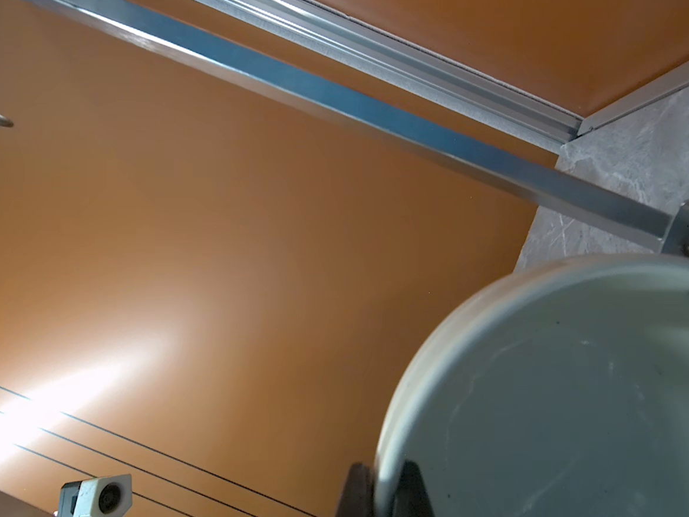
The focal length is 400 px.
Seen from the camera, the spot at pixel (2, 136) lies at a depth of 24.7 in.
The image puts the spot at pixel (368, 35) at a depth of 20.7 in.
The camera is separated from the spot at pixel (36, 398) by 25.6 in.
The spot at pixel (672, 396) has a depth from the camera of 4.4 in.
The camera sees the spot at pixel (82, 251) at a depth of 24.6 in.
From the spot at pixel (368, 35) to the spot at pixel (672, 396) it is 20.6 in.
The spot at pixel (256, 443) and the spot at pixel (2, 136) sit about 21.7 in from each other.
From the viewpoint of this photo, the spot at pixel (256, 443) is 24.0 in away.
